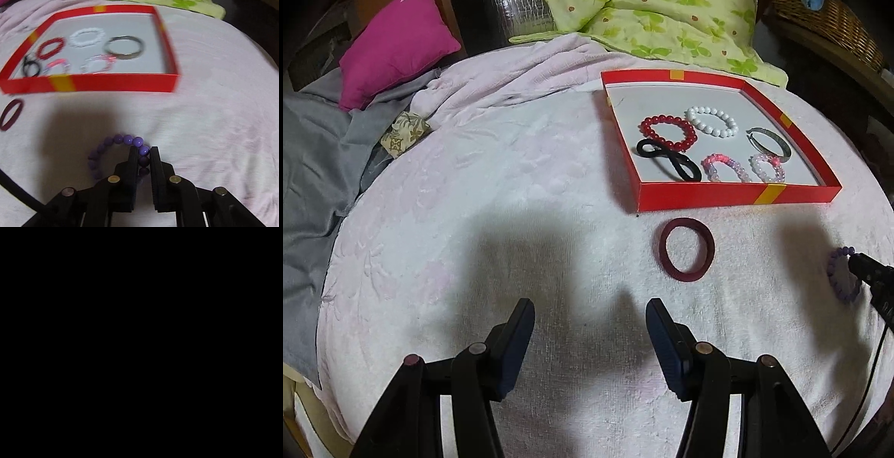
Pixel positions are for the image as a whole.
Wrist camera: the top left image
From the viewpoint of this photo, point 108,140 is 14.1cm away.
From the viewpoint of this photo, the red box at pixel 91,85 is 16.4cm away.
The distance between the camera and point 59,163 comes out to 12.5cm.
The image puts point 60,54 at a depth of 20.8cm.
